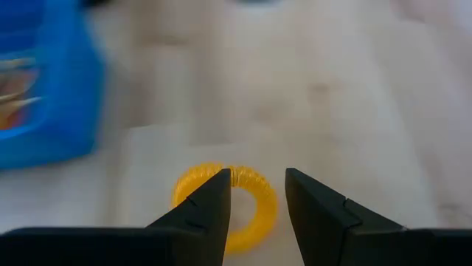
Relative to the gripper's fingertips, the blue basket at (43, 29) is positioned 151 mm left, 69 mm up and 89 mm forward.
